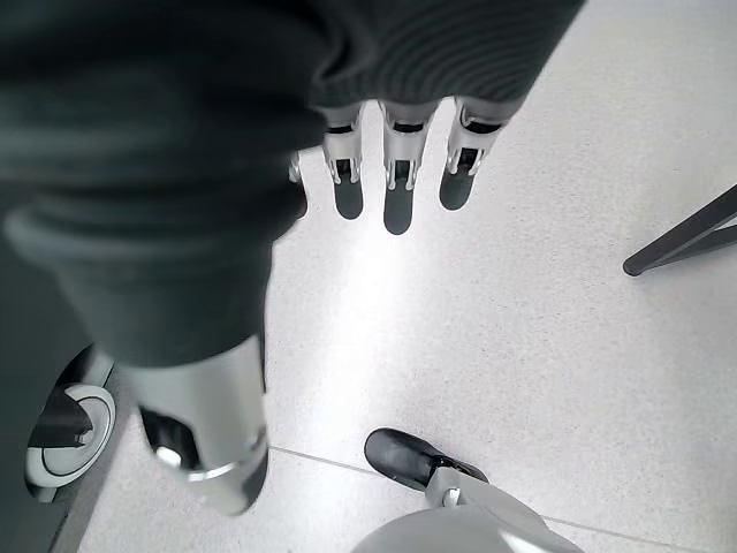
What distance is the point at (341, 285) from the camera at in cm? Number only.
67.0
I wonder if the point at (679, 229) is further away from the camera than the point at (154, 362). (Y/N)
Y
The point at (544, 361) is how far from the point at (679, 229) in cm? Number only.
27.4
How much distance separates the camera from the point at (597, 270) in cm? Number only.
63.8
